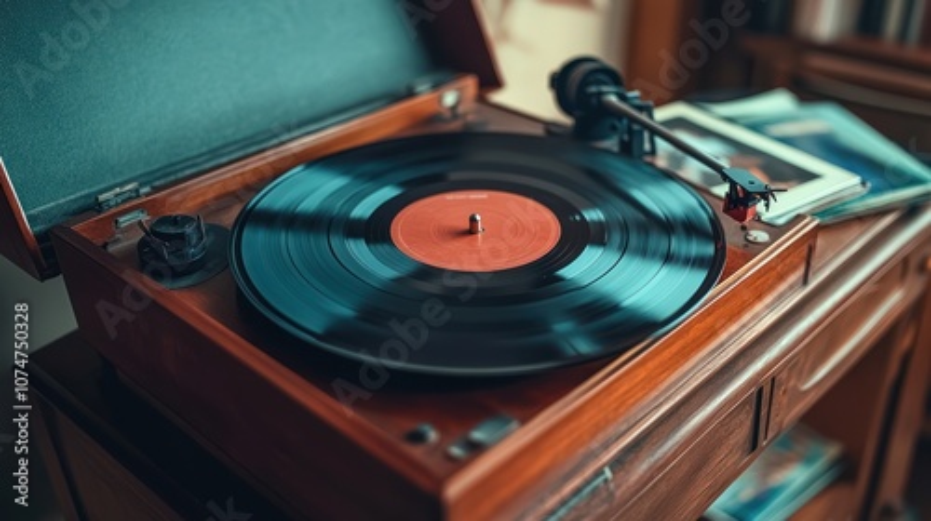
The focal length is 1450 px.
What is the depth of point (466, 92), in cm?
108.2
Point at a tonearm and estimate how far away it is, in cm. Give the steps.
Pixel: (639, 129)
Edges: (553, 73), (768, 209)
Size in pixels = √((768 − 553)² + (209 − 73)²) = 254 px
Physical size ≈ 17.5 cm
Depth = focal length × physical size / size in pixels = 1450 × 17.5 / 254 = 99.9 cm
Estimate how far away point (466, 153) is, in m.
0.966
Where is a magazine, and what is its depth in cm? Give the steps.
Pixel: (755, 159)
Edges: (656, 118), (850, 198)
Size in pixels = √((850 − 656)² + (198 − 118)²) = 210 px
Physical size ≈ 14.7 cm
Depth = focal length × physical size / size in pixels = 1450 × 14.7 / 210 = 101.5 cm
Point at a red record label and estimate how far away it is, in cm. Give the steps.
Pixel: (475, 229)
Edges: (391, 229), (559, 229)
Size in pixels = 559 − 391 = 168 px
Physical size ≈ 10.3 cm
Depth = focal length × physical size / size in pixels = 1450 × 10.3 / 168 = 88.9 cm
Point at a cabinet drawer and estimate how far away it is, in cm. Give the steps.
Pixel: (846, 339)
Edges: (771, 423), (922, 255)
Size in pixels = √((922 − 771)² + (423 − 255)²) = 226 px
Physical size ≈ 15.5 cm
Depth = focal length × physical size / size in pixels = 1450 × 15.5 / 226 = 99.4 cm
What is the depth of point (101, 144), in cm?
93.0
